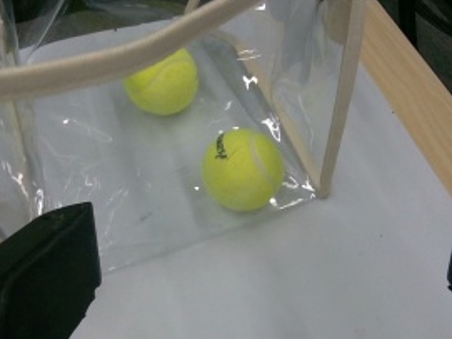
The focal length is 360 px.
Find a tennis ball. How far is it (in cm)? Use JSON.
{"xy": [242, 164], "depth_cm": 27.3}
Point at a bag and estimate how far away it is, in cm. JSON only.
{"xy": [25, 137], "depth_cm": 33.7}
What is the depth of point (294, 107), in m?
0.336
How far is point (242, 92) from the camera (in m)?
0.377
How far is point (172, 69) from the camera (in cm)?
34.1
